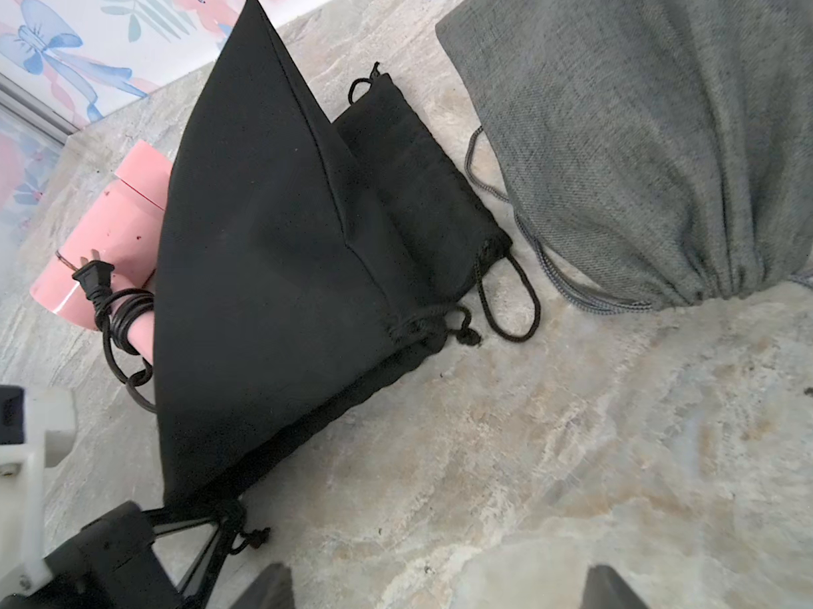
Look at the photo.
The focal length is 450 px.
Input: If you subtract the horizontal image position of the black drawstring pouch at [326, 248] from that of the pink hair dryer, measured from the left edge, is the result positive?
Output: no
Input: If the pink hair dryer is pushed straight away from the black drawstring pouch at [326, 248], which way does the pink hair dryer slide in the image, right or left?
Output: left
Input: Which way should the bulging grey drawstring pouch at [650, 63] slide to reach the farther side edge of the photo, left or right?
Output: left
Input: With sorted(objs, key=lambda o: o.x), would the bulging grey drawstring pouch at [650, 63] appear after or before a detection at the image's centre column?
Output: after
Input: If a level laser beam moves downward across the image from its top, which of the bulging grey drawstring pouch at [650, 63] or the black drawstring pouch at [326, 248] does it cross first?
Output: the bulging grey drawstring pouch
